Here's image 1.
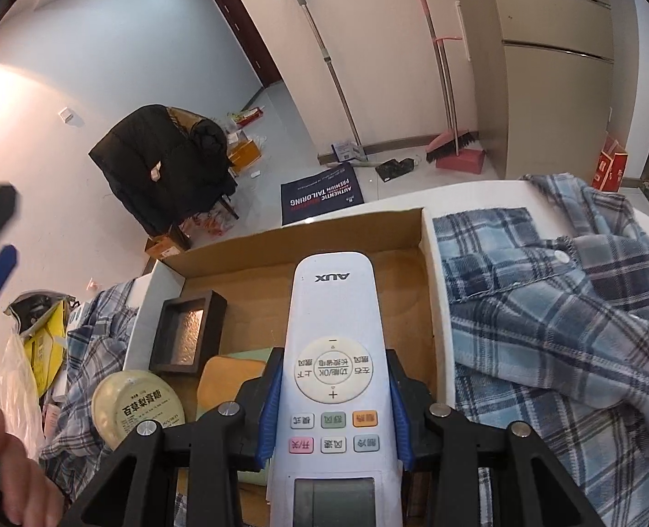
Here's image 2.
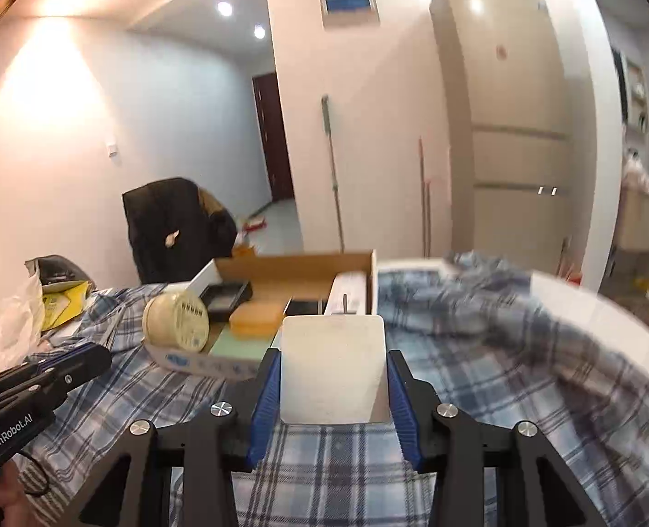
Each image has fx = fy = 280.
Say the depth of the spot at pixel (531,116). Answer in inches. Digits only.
32.1

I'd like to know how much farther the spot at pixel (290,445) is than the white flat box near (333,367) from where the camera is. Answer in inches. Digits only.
2.6

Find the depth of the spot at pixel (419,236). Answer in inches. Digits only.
64.7

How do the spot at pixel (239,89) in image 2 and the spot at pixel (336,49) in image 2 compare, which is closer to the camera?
spot at pixel (336,49) in image 2

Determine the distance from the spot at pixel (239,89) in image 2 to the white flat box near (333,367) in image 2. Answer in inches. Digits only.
169.2

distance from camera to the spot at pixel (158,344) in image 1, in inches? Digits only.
8.4

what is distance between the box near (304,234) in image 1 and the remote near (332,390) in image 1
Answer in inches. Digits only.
4.8

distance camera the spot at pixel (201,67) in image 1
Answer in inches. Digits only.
90.1

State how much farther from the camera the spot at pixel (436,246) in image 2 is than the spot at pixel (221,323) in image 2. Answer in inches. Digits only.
52.1

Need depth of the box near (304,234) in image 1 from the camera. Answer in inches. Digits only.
7.6

